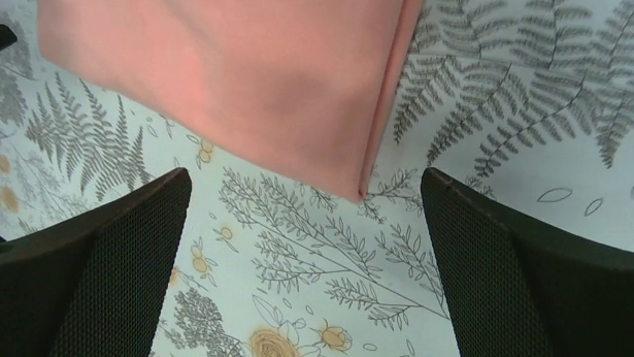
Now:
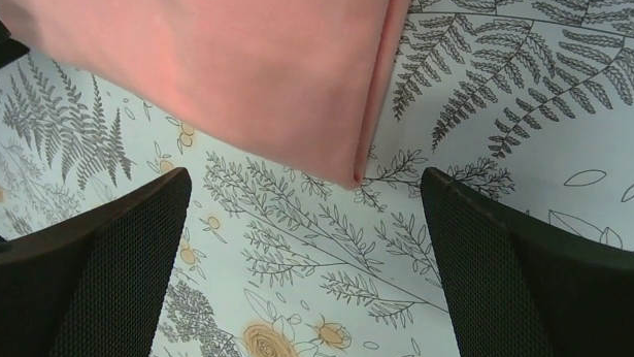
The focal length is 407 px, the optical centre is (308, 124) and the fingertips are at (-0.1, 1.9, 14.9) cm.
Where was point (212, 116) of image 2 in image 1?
[232, 133]
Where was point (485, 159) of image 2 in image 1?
[471, 178]
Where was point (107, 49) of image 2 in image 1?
[139, 74]
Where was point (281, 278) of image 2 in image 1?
[288, 284]
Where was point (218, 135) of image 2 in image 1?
[235, 151]
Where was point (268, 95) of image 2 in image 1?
[285, 117]
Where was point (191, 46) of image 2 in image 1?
[217, 73]
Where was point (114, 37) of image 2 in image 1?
[147, 64]
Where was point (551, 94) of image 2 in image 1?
[525, 124]
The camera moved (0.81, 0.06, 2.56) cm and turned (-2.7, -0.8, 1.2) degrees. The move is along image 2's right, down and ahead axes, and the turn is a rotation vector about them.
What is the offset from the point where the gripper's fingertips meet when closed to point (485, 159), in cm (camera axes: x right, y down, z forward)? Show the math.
Match in image 1: (471, 178)
Lens distortion: small
Without the rotation = (471, 178) rotated by (2.7, 0.8, -1.2) degrees = (478, 155)
Parallax in x = 478 - 485 = -7 px, too small to triangulate
Depth by eye ≈ 15.0 cm
Right of the camera = (x - centre x) · depth / focal length = (485 - 308) · 15.0 / 407 = 6.5 cm
Down from the camera = (y - centre y) · depth / focal length = (159 - 124) · 15.0 / 407 = 1.3 cm
Offset = (right, down, depth) - fingertips = (6.5, 1.3, 15.0) - (-0.1, 1.9, 14.9) = (6.6, -0.6, 0.1) cm
If I closed now, would that point be between the fingertips? no
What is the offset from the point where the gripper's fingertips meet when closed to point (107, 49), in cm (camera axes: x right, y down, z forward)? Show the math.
Match in image 1: (139, 74)
Lens distortion: small
Without the rotation = (139, 74) rotated by (2.7, 0.8, -1.2) degrees = (143, 58)
Parallax in x = 143 - 107 = 36 px
Pixels from centre = 143 - 308 = -165 px
Depth = (focal length · move right - pixels from centre · move ahead) / parallax = (407 · 0.81 - (-165) · 2.56) / 36 = (329.67 - (-422.4)) / 36 = 752.07 / 36 = 20.9 cm
Right of the camera = (x - centre x) · depth / focal length = (107 - 308) · 20.9 / 407 = -10.3 cm
Down from the camera = (y - centre y) · depth / focal length = (49 - 124) · 20.9 / 407 = -3.9 cm
Offset = (right, down, depth) - fingertips = (-10.3, -3.9, 20.9) - (-0.1, 1.9, 14.9) = (-10.2, -5.8, 6.0) cm
If I closed now, would that point be between the fingertips? no
